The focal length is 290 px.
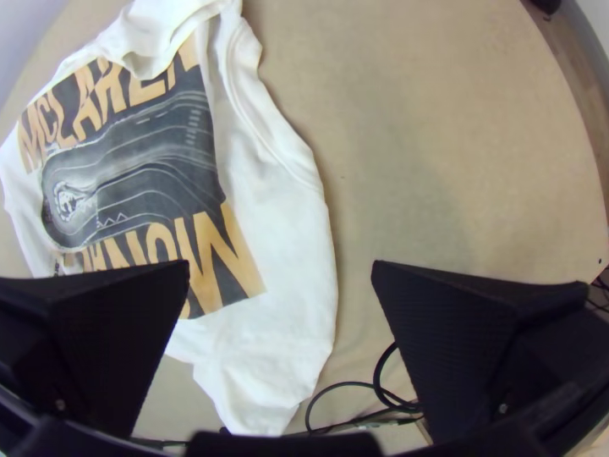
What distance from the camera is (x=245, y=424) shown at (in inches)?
12.01

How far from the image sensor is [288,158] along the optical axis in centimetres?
24.8

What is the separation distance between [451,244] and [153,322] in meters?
0.259

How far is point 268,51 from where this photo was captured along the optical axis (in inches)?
9.18

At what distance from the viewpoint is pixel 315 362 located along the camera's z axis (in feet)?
0.955

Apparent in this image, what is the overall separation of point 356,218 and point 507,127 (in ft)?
0.587

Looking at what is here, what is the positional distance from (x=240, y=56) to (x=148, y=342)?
0.253 metres

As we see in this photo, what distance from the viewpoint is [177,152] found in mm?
249

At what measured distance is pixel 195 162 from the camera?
0.813 ft

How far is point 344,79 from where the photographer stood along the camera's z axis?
232 mm

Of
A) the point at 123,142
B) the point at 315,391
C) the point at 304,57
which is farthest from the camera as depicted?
the point at 315,391

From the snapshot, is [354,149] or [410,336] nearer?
[410,336]

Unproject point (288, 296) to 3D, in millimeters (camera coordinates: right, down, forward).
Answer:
(-15, 67, 278)

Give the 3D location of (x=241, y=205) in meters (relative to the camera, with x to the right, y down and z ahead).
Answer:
(-0.057, -0.021, 0.257)

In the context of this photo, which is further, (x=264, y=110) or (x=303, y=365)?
(x=303, y=365)

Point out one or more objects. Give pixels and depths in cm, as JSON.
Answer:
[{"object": "white t-shirt", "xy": [285, 255], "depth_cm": 26.7}, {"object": "table", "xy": [438, 127], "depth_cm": 23.1}]

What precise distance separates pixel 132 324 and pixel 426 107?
0.261 meters

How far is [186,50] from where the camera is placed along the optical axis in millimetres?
224
